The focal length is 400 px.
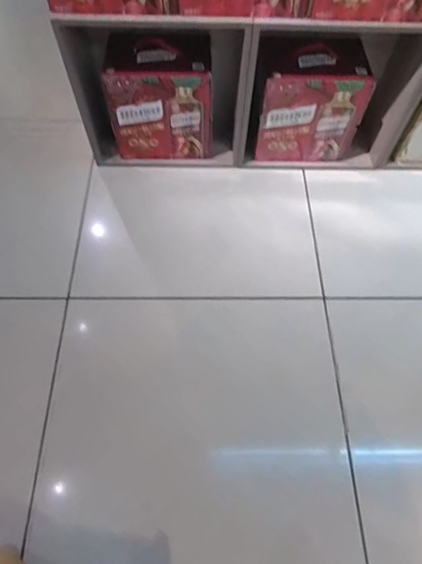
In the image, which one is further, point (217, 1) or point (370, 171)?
point (370, 171)

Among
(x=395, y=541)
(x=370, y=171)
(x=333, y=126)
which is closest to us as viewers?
(x=395, y=541)

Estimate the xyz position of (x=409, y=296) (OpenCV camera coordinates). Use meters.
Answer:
(0.503, 0.038, 1.004)

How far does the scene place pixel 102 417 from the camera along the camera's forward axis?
0.95 meters

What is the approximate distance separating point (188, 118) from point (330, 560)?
3.281ft

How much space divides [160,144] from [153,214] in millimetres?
191

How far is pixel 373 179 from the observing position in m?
1.12

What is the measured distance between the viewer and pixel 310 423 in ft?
2.85

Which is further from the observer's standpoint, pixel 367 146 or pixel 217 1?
pixel 367 146

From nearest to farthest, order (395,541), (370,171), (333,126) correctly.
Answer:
(395,541), (333,126), (370,171)

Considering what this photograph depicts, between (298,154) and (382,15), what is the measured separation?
15.19 inches

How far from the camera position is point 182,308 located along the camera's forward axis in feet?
3.13

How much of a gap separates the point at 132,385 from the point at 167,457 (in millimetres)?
187

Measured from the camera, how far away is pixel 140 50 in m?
0.94

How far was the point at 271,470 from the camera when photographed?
2.838ft

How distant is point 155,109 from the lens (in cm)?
97.7

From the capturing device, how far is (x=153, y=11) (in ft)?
2.52

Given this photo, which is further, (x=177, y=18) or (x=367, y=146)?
(x=367, y=146)

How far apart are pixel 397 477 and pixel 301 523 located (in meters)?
0.22

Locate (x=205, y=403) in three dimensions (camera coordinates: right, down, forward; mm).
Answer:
(-14, 293, 956)

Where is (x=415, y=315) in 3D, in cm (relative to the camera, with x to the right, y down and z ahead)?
(51.0, 8.3, 98.5)

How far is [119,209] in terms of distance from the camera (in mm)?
1122

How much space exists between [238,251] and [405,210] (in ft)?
1.53
